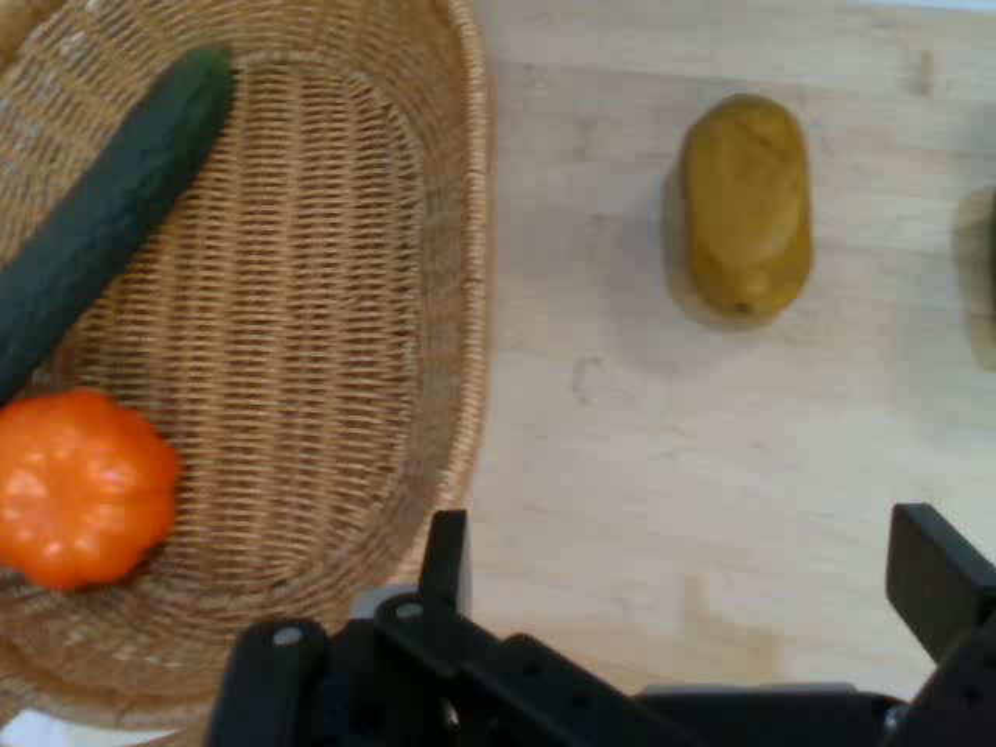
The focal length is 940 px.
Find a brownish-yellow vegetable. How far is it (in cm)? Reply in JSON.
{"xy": [746, 204], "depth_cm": 36.5}
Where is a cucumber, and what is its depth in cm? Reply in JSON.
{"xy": [108, 210], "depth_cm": 41.3}
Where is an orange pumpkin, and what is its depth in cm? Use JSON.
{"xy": [83, 486], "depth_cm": 37.6}
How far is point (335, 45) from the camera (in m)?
0.46
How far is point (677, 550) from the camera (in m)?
0.39
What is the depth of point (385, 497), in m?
0.41
